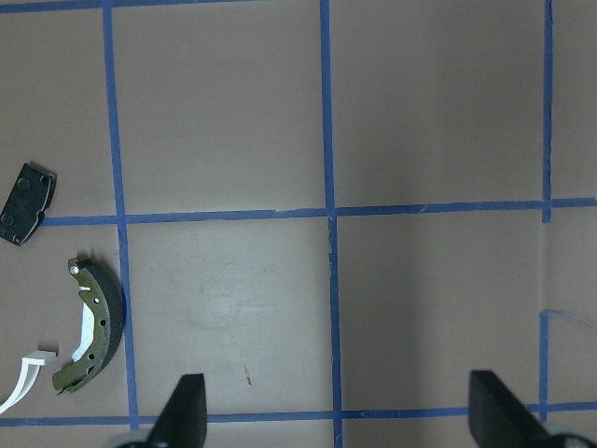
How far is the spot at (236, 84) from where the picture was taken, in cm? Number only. 47.9
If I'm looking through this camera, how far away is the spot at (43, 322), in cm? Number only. 50.4
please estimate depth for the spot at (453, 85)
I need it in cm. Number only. 47.6
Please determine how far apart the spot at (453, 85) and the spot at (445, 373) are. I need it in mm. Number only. 327
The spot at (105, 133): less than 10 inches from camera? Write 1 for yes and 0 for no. 0
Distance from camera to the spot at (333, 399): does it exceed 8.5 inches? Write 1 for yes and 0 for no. 1
